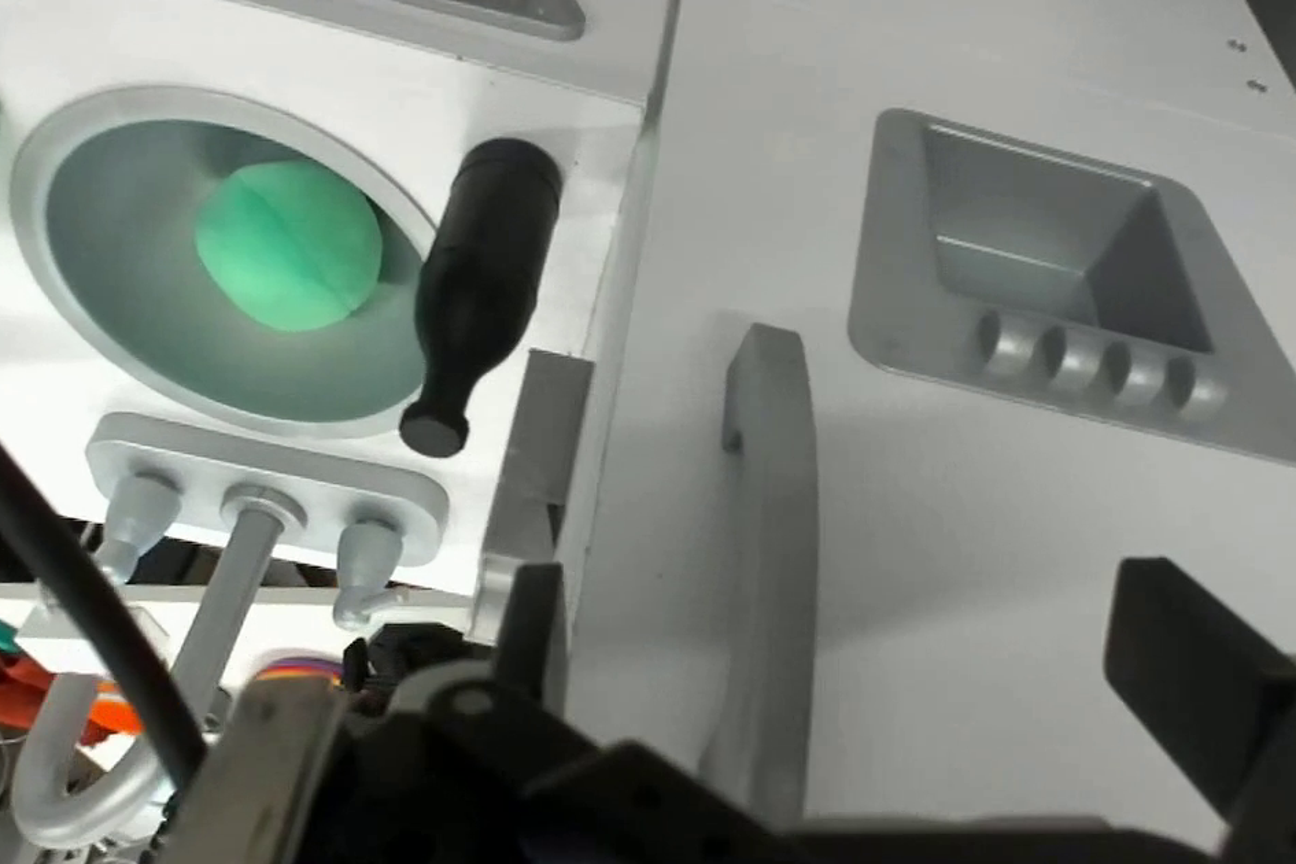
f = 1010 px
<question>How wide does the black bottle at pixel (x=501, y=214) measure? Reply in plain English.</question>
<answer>roughly 0.031 meters</answer>
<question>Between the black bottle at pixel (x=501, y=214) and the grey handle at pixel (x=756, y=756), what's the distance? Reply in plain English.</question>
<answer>Somewhere around 0.188 meters.</answer>
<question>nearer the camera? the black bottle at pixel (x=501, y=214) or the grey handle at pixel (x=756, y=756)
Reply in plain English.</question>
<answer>The grey handle is nearer.</answer>
